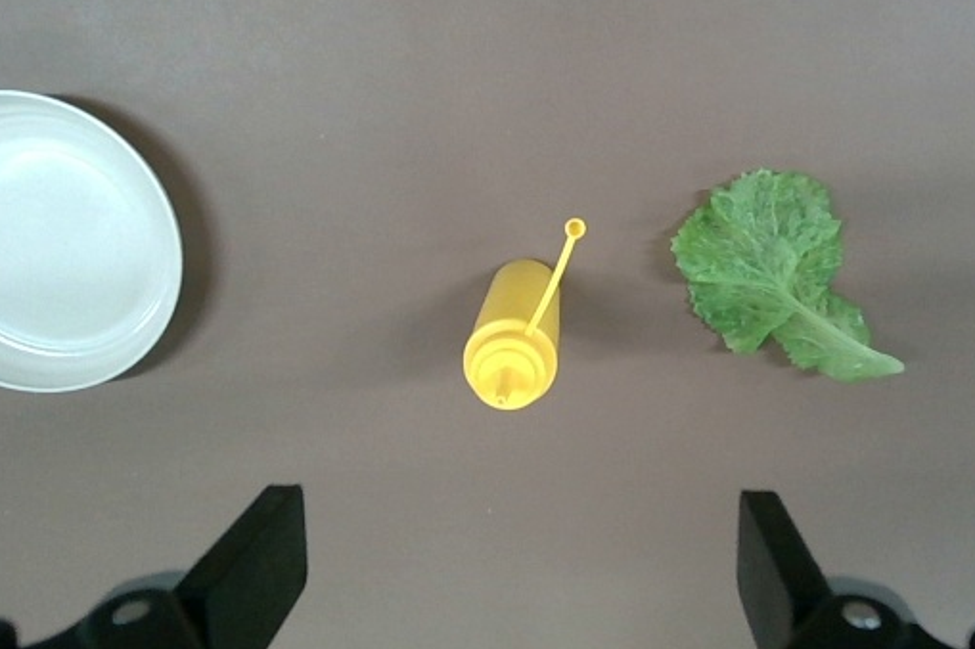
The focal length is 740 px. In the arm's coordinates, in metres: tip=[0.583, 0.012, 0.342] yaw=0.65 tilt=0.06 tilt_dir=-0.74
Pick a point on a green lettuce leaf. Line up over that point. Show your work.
Green lettuce leaf: pixel (774, 265)
Where the gripper would land: (551, 238)
Error right in the image ≈ 0.148 m
Error up in the image ≈ -0.016 m
Image right, in the arm's axes = (cos(yaw), sin(yaw)) = (cos(0.65), sin(0.65)) = (0.796, 0.605)
Image up, in the arm's axes = (-sin(yaw), cos(yaw)) = (-0.605, 0.796)
Move = error right × image right + error up × image up = 0.148 × (0.796, 0.605) + (-0.016) × (-0.605, 0.796) = (0.127, 0.077) m
Goal = tip + move = (0.583, 0.012) + (0.127, 0.077) = (0.710, 0.089) m
Distance to move = √(0.127² + 0.077²) = 0.149 m
Lined up before moving (within 0.02 m)? 0.149 ≥ 0.02, so no
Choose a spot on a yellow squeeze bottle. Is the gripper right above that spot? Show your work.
Yellow squeeze bottle: pixel (512, 335)
Where the gripper would land: (551, 238)
Error right in the image ≈ -0.017 m
Error up in the image ≈ -0.024 m
Image right, in the arm's axes = (cos(yaw), sin(yaw)) = (cos(0.65), sin(0.65)) = (0.796, 0.605)
Image up, in the arm's axes = (-sin(yaw), cos(yaw)) = (-0.605, 0.796)
Move = error right × image right + error up × image up = -0.017 × (0.796, 0.605) + (-0.024) × (-0.605, 0.796) = (0.001, -0.029) m
Goal = tip + move = (0.583, 0.012) + (0.001, -0.029) = (0.584, -0.017) m
Distance to move = √(0.001² + (-0.029)²) = 0.029 m
Lined up (within 0.02 m)? 0.029 ≥ 0.02, so no
